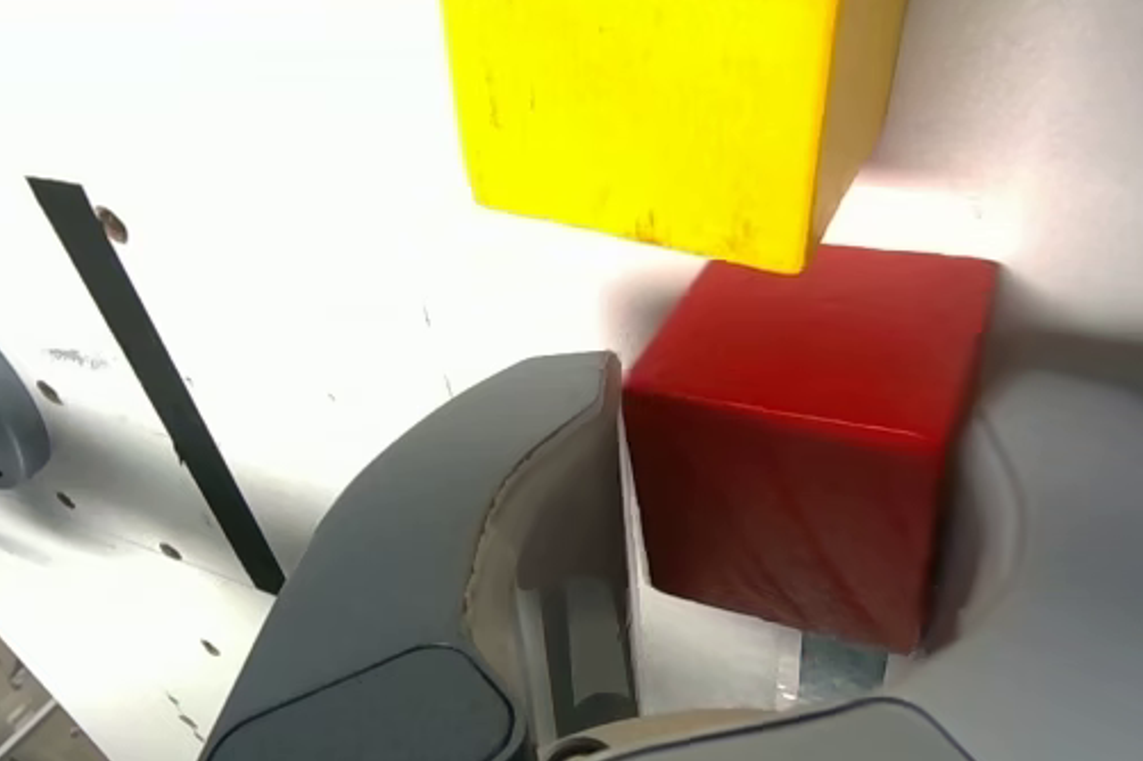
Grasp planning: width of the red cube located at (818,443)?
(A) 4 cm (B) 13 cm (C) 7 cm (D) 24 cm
(A)
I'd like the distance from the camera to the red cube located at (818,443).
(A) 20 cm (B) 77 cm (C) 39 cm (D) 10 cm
(D)
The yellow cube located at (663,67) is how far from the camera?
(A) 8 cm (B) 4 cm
(A)
